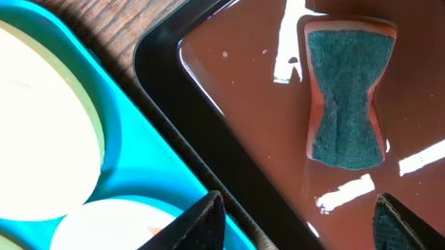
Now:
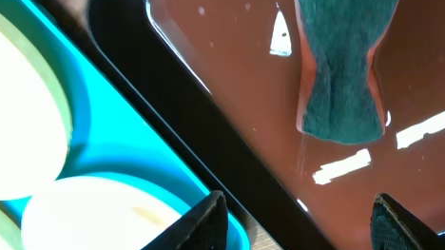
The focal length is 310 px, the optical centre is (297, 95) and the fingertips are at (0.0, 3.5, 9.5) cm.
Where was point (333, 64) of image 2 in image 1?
[338, 100]
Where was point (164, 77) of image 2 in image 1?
[190, 109]
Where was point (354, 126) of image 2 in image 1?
[357, 154]
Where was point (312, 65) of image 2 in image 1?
[320, 100]
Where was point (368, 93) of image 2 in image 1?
[369, 125]
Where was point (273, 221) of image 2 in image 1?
[283, 242]
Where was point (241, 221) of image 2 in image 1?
[252, 240]
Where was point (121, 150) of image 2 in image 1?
[145, 174]
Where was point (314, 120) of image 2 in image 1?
[322, 148]
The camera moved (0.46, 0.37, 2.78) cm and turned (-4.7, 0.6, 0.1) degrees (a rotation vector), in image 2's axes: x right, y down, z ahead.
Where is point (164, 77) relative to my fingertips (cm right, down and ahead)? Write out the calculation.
Same point in image 1: (190, 109)
Lens distortion: small
Corrected for the turn = (190, 109) rotated by (4.7, -0.6, -0.1) degrees = (186, 84)
Parallax in x = 186 - 164 = 22 px
Pixels from centre = 186 - 297 = -111 px
Depth = (focal length * move right - pixels from centre * move ahead) / parallax = (310 * 0.46 - (-111) * 2.78) / 22 = (142.6 - (-308.58)) / 22 = 451.18 / 22 = 20.5 cm
Right of the camera = (x - centre x) * depth / focal length = (164 - 297) * 20.5 / 310 = -8.8 cm
Down from the camera = (y - centre y) * depth / focal length = (77 - 95) * 20.5 / 310 = -1.2 cm
From the fingertips = (right, down, depth) - fingertips = (-8.8, -1.2, 20.5) - (0.0, 3.5, 9.5) = (-8.8, -4.7, 11.0) cm
Between the fingers? no
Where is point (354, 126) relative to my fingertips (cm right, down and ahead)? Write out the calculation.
Same point in image 1: (357, 154)
Lens distortion: small
Corrected for the turn = (357, 154) rotated by (4.7, -0.6, -0.1) degrees = (353, 128)
Parallax in y = 128 - 126 = 2 px, too small to triangulate
Depth by eye: about 16.8 cm
Right of the camera = (x - centre x) * depth / focal length = (354 - 297) * 16.8 / 310 = 3.1 cm
Down from the camera = (y - centre y) * depth / focal length = (126 - 95) * 16.8 / 310 = 1.7 cm
From the fingertips = (right, down, depth) - fingertips = (3.1, 1.7, 16.8) - (0.0, 3.5, 9.5) = (3.1, -1.8, 7.3) cm
Between the fingers? no
